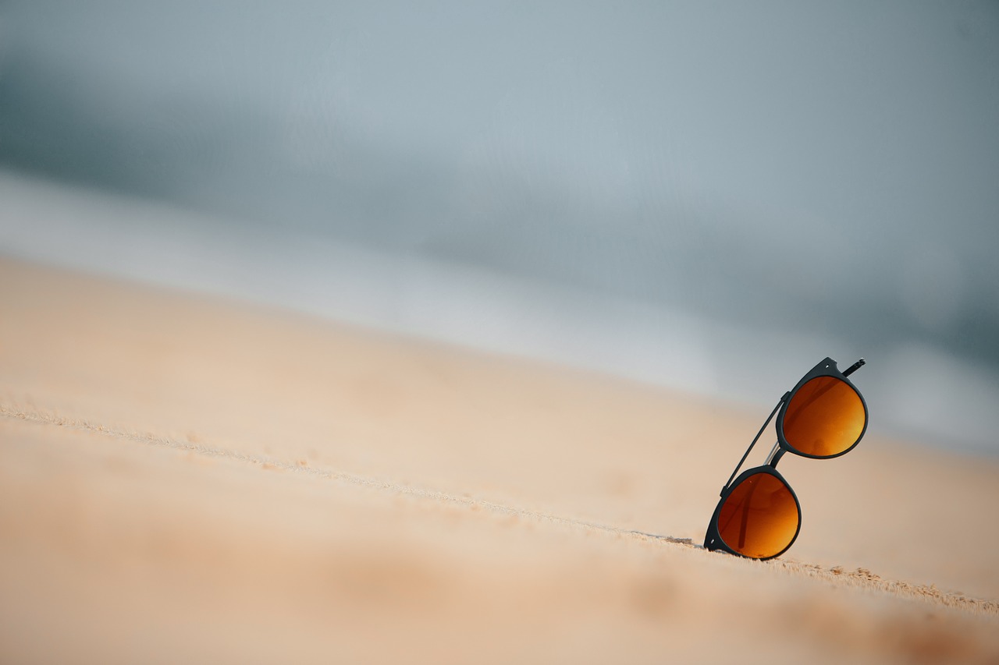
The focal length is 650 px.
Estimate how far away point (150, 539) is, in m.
0.192
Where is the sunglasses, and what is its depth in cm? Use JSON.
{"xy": [798, 433], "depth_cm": 38.2}
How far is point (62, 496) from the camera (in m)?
0.196
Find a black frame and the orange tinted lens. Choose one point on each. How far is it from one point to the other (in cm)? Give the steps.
Black frame: at (778, 454), depth ≈ 37.6 cm
Orange tinted lens: at (759, 518), depth ≈ 35.3 cm
Gap in the image plane ≈ 3.7 cm
Depth gap = 37.6 - 35.3 = 2.3 cm
Distance = √(gap in the image plane² + depth gap²) = √(3.7² + 2.3²) = 4.4 cm
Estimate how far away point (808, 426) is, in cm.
38.2
